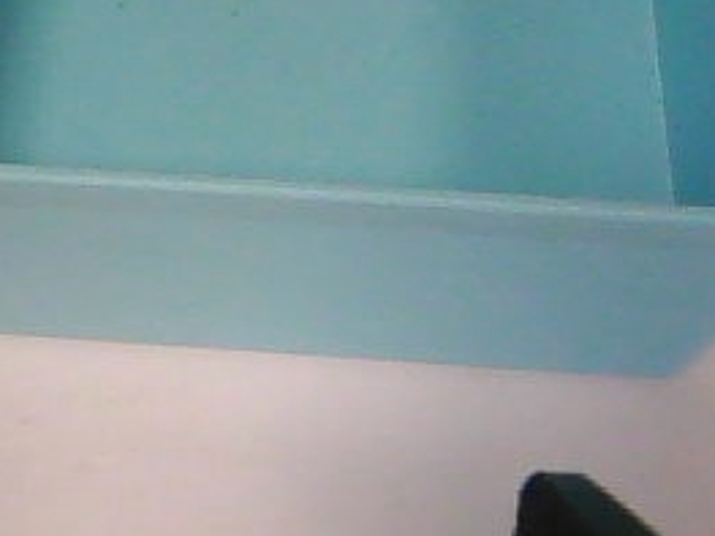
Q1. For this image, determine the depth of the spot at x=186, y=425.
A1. about 373mm

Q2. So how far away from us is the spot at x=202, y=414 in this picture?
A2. about 375mm

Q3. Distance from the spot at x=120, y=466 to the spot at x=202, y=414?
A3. about 27mm

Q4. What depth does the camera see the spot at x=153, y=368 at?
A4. about 380mm

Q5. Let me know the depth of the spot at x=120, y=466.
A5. about 365mm

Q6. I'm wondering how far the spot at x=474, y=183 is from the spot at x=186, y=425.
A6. about 115mm

